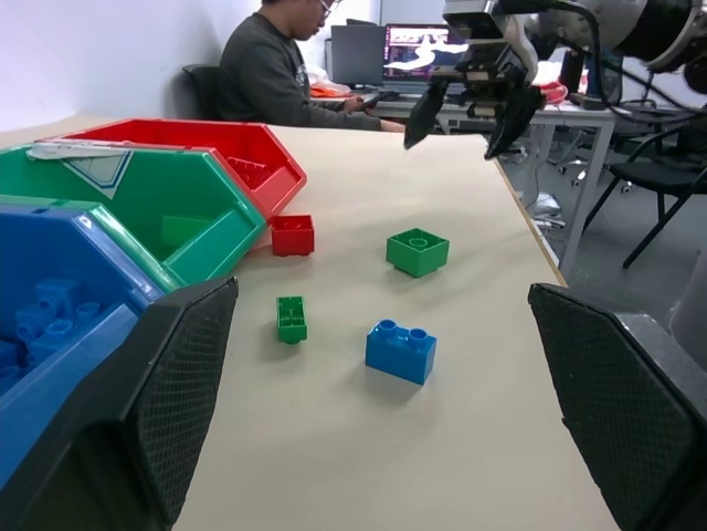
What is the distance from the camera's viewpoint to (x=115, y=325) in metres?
0.175

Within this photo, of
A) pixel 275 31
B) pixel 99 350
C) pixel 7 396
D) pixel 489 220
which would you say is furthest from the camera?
pixel 275 31

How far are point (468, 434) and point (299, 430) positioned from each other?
0.074 m

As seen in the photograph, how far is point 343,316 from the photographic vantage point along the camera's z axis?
0.270m

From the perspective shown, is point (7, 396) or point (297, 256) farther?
point (297, 256)

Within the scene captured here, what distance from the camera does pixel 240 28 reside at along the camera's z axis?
47.78 inches

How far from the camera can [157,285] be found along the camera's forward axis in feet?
0.659

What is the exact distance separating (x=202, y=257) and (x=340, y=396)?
113 mm

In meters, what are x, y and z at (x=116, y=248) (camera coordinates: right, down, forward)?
(-0.107, -0.009, 0.197)

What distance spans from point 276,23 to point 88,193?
1.140 meters

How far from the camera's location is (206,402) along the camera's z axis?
7.9 cm

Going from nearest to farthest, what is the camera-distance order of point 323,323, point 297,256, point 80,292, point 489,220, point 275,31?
point 80,292 < point 323,323 < point 297,256 < point 489,220 < point 275,31

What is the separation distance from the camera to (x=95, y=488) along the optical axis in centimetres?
5.5

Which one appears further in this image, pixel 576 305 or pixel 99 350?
pixel 99 350

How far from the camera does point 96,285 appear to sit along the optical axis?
0.196 m

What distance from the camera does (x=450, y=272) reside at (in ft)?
1.069

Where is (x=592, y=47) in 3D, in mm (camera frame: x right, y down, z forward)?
(205, -188, 364)

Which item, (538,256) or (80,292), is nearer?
(80,292)

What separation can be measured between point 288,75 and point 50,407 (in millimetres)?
1223

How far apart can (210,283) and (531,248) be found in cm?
32.7

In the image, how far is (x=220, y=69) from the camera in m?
1.233

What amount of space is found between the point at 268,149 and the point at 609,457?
407 millimetres

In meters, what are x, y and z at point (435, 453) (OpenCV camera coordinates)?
(0.035, 0.078, 0.180)
